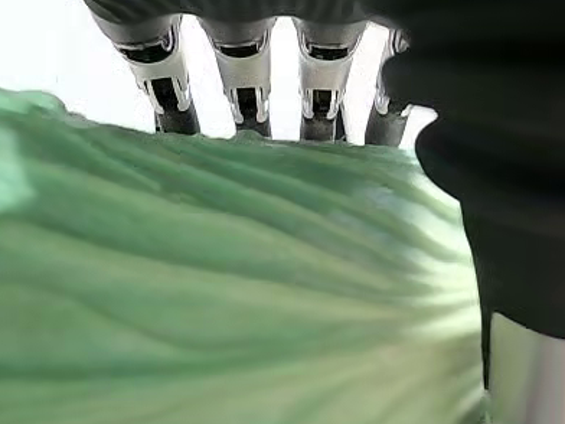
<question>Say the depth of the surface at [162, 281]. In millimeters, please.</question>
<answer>82mm</answer>
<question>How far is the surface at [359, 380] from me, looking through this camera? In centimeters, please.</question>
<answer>8.8cm</answer>
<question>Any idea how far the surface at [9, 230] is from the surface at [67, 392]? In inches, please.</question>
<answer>1.2in</answer>
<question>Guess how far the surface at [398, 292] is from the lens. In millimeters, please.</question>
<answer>96mm</answer>
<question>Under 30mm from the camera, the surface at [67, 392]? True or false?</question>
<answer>false</answer>
